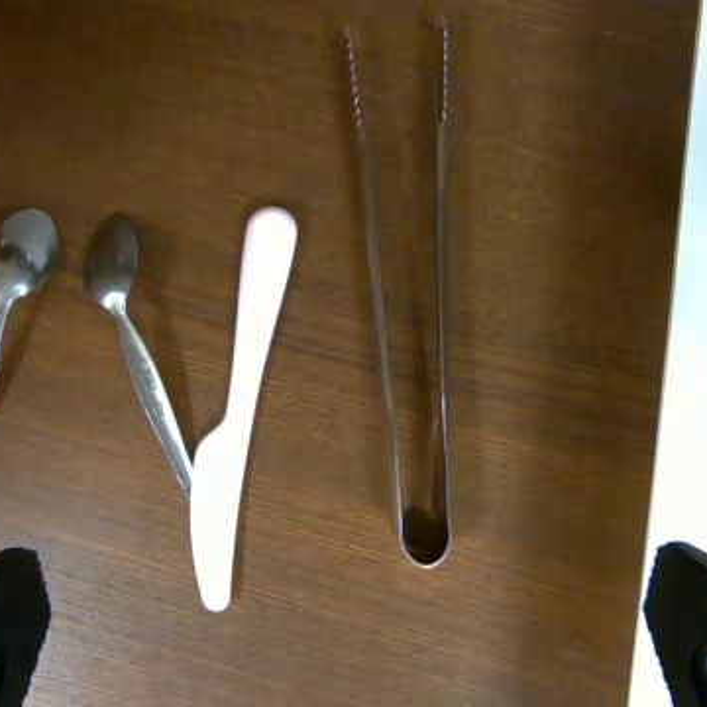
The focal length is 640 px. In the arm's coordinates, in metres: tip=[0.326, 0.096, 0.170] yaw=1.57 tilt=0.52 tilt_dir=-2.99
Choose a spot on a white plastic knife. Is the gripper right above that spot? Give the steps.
White plastic knife: pixel (220, 454)
Where the gripper would land: (384, 458)
Offset right in the picture: about -0.071 m
Offset up in the picture: about 0.001 m
Picture right, in the arm's axes = (cos(yaw), sin(yaw)) = (cos(1.57), sin(1.57)) = (0.001, 1.000)
Picture up, in the arm's axes = (-sin(yaw), cos(yaw)) = (-1.000, 0.001)
Move = offset right * picture right + offset up * picture up = -0.071 * (0.001, 1.000) + 0.001 * (-1.000, 0.001) = (-0.001, -0.071) m
Target = tip + move = (0.326, 0.096) + (-0.001, -0.071) = (0.325, 0.025) m
Distance to move = sqrt((-0.001)^2 + (-0.071)^2) = 0.071 m
Lined up (within 0.02 m)? 0.071 >= 0.02, so no
